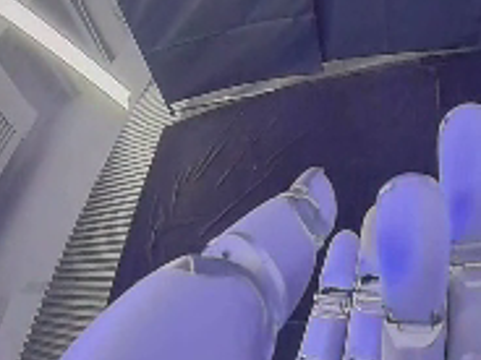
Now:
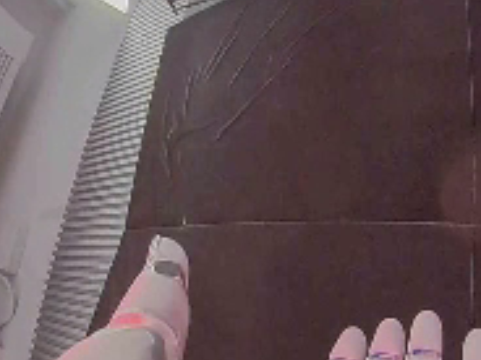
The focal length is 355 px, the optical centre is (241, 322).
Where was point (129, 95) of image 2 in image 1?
[119, 185]
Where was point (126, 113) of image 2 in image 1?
[116, 203]
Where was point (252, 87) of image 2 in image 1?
[236, 191]
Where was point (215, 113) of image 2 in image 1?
[200, 213]
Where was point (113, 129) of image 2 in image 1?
[102, 217]
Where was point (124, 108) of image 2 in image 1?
[114, 198]
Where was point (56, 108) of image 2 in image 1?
[50, 188]
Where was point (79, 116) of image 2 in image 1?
[71, 199]
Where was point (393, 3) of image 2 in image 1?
[373, 119]
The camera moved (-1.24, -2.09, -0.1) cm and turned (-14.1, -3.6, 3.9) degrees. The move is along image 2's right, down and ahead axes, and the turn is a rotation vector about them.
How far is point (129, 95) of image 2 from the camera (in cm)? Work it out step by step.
Same point in image 1: (119, 185)
Lens distortion: too large to triangulate
Estimated depth ≈ 128.5 cm
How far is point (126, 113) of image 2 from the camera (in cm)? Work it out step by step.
Same point in image 1: (116, 203)
Lens distortion: too large to triangulate
Estimated depth ≈ 126.5 cm
